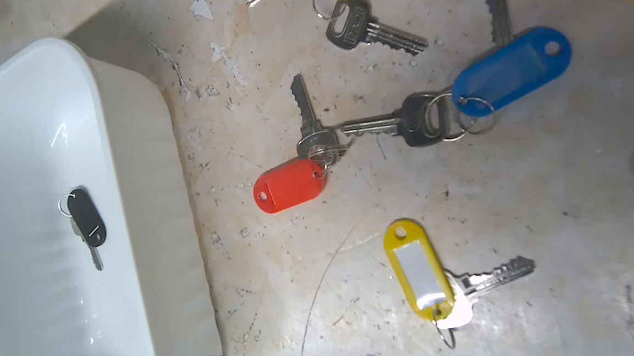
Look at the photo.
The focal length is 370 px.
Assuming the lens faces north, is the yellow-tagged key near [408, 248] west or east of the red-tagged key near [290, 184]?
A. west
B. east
B. east
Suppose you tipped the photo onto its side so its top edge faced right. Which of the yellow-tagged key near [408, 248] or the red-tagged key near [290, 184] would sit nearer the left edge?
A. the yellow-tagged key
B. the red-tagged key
A. the yellow-tagged key
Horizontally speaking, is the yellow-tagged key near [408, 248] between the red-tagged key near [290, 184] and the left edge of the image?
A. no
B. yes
A. no
